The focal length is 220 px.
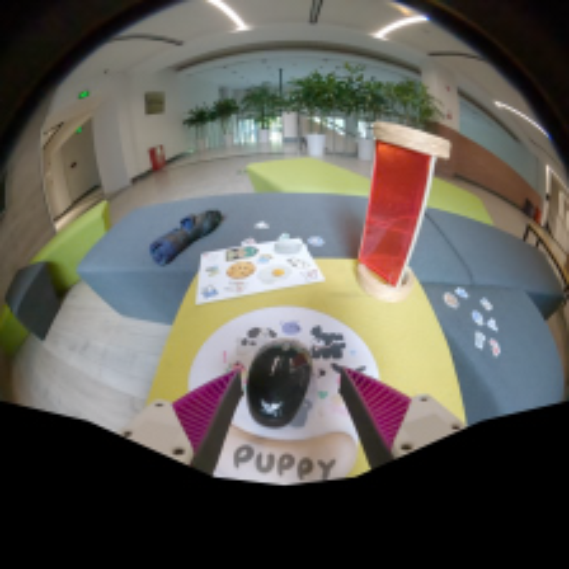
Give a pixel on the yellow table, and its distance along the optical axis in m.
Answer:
[420, 356], 0.251 m

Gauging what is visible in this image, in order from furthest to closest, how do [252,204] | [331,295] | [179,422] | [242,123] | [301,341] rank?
[242,123]
[252,204]
[331,295]
[301,341]
[179,422]

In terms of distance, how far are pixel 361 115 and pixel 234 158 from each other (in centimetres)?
264.7

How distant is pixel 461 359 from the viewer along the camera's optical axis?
0.981 ft

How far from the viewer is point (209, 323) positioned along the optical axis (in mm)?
308

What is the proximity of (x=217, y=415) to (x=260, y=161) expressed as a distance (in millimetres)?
3845

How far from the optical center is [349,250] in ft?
1.671

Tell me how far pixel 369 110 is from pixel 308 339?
4281 mm

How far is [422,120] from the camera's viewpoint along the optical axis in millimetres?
2718

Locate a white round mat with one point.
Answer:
[214,374]

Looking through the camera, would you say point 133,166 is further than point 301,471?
Yes

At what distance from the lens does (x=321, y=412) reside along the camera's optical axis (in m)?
0.207

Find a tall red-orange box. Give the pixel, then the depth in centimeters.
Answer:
(394,204), 25.1 centimeters

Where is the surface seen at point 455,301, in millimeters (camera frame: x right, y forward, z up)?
(368, 370, -36)

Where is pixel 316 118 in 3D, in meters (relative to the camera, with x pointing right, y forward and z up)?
(0.619, 3.435, 3.267)

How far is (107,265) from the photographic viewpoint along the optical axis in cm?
53.9

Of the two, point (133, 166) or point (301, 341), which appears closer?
point (301, 341)

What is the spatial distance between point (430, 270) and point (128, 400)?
1043 millimetres

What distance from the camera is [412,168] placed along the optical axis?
203 mm

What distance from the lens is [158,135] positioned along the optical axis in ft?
12.157

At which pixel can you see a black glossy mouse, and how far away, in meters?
[278,384], 0.188 meters
